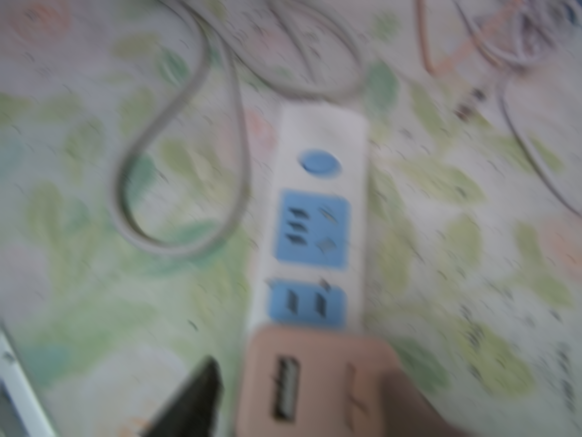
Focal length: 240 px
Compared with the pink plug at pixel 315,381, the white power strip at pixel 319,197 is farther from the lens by 50 mm.
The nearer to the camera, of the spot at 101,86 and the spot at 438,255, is the spot at 438,255.
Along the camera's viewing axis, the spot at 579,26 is 211 mm out.
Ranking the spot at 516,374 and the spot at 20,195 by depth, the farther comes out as the spot at 20,195.
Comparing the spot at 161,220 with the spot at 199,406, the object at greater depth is the spot at 161,220.
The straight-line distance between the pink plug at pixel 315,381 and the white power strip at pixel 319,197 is 77 mm.
